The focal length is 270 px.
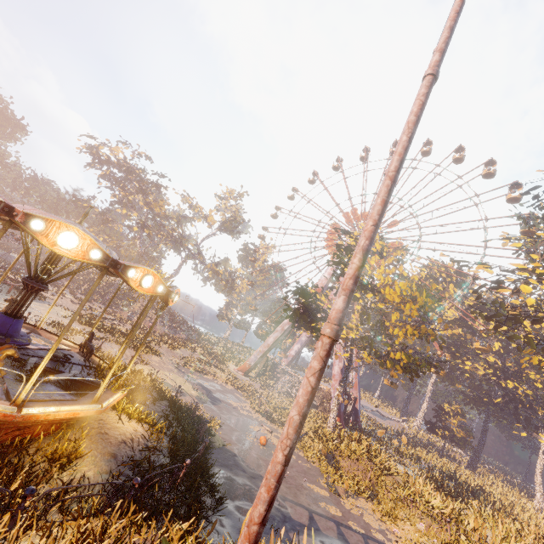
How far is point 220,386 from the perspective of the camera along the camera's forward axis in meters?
26.9

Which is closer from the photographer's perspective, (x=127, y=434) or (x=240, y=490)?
(x=127, y=434)

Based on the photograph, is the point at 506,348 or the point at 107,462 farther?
the point at 506,348

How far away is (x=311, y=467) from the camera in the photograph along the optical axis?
16.3 meters

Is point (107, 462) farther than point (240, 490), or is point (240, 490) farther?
point (240, 490)

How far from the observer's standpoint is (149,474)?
6816 millimetres

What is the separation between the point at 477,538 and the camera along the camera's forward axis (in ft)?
39.2

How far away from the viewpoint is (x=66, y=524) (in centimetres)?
484

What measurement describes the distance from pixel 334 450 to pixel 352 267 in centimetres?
2098

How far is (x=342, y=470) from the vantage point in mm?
17484

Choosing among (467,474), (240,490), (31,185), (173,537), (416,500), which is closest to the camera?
(173,537)

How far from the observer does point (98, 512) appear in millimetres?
5125

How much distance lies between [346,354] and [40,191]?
296 ft

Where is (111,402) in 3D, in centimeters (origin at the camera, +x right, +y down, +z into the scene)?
(-470, 383, 798)

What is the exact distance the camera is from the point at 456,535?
1270 cm

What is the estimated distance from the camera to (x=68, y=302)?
31422mm

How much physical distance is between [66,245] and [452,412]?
175ft

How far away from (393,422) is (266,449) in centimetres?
5279

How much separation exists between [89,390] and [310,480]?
1185 centimetres

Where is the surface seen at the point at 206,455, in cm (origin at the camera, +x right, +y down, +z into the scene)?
(-281, 792, 1177)

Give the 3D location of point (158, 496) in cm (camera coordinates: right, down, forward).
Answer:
(-264, 524, 634)

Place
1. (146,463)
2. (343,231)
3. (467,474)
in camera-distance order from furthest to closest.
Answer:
1. (467,474)
2. (343,231)
3. (146,463)

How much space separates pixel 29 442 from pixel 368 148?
198 feet
